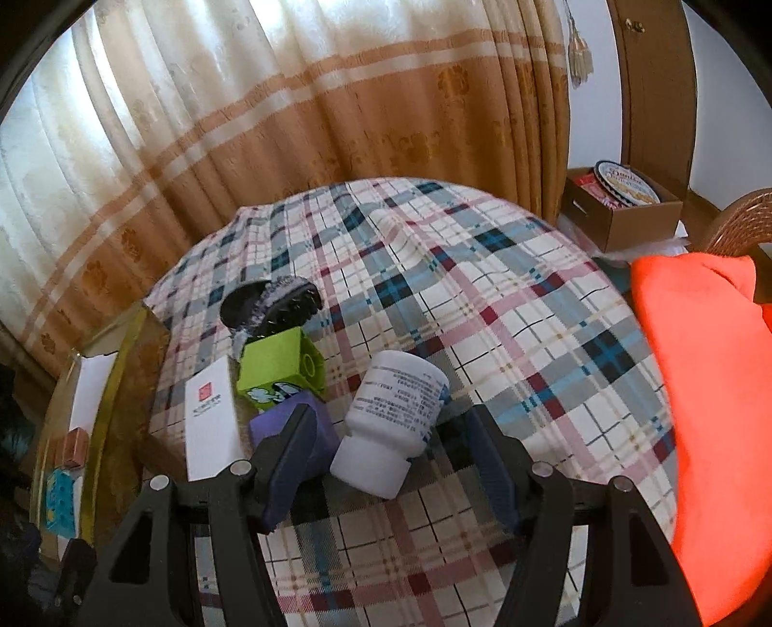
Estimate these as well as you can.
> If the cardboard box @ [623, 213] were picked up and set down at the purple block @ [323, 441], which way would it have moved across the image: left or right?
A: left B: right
A
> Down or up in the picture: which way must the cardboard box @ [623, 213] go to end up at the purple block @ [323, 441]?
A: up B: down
B
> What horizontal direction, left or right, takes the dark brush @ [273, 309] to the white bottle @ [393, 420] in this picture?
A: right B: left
A
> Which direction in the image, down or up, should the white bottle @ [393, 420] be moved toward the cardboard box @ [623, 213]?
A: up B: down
A
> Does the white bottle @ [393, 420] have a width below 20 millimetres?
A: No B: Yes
A
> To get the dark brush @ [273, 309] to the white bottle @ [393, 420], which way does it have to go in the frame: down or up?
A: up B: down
B
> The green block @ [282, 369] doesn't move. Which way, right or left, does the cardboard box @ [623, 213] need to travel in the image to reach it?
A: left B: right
A
